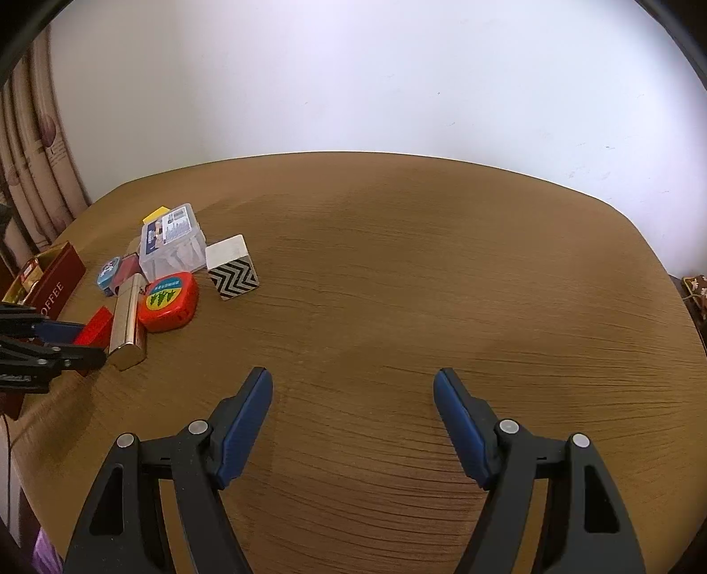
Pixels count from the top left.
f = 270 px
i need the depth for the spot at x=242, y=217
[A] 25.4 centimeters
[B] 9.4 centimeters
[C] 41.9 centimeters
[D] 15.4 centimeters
[A] 25.4 centimeters

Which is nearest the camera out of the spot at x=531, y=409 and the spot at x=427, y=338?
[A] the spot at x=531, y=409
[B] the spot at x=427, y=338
[A] the spot at x=531, y=409

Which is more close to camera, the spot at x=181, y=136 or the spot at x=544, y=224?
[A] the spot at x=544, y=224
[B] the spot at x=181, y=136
[A] the spot at x=544, y=224

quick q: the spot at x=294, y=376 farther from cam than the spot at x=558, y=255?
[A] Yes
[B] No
[B] No

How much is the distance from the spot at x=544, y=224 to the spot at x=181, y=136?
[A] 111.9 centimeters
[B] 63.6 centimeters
[B] 63.6 centimeters

